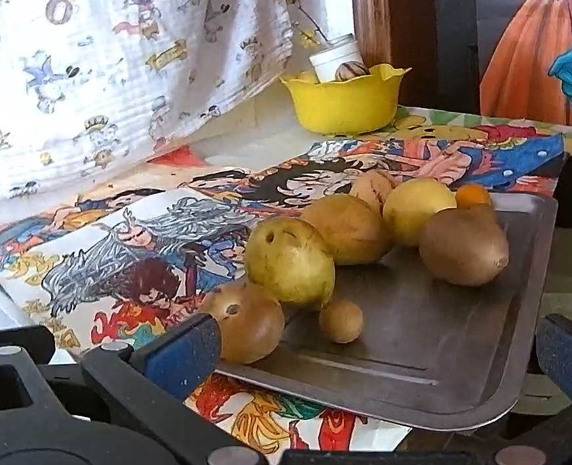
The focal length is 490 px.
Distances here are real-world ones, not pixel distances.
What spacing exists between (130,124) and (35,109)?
0.447 ft

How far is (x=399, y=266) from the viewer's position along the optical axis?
14.11 inches

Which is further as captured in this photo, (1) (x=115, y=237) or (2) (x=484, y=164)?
(2) (x=484, y=164)

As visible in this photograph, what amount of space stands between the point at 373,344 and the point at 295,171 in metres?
0.392

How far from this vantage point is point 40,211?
1.863 feet

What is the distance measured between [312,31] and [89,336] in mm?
669

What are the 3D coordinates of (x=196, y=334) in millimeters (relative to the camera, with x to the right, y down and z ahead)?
(-23, 25, 120)

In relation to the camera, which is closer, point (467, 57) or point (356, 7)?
point (356, 7)

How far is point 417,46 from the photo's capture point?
0.927 metres

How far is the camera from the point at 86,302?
0.334 meters

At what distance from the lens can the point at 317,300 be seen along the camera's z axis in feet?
0.956

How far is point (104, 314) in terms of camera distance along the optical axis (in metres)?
0.325

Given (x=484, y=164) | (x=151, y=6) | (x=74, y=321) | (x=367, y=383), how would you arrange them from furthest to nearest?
1. (x=151, y=6)
2. (x=484, y=164)
3. (x=74, y=321)
4. (x=367, y=383)

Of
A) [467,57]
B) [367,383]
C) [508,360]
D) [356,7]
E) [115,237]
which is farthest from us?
[467,57]

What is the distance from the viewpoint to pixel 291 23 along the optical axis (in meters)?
0.799

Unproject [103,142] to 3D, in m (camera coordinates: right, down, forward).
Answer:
(-0.232, -0.107, 0.577)

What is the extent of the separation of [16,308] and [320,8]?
2.547ft

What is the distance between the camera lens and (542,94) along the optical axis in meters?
0.892

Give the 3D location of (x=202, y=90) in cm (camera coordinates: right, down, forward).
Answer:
(-12.9, -20.7, 69.9)

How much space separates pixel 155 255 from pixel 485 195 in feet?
0.949

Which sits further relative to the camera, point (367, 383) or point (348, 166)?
point (348, 166)

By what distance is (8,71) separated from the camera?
18.45 inches

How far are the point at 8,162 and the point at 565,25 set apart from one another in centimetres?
98.8
